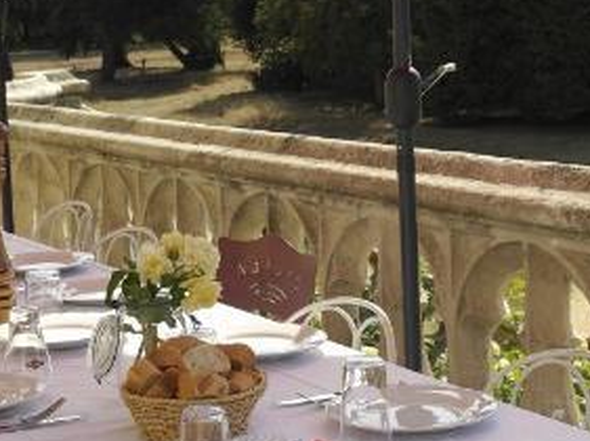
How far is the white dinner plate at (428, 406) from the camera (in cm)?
302.5
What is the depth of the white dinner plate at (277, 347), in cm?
364.4
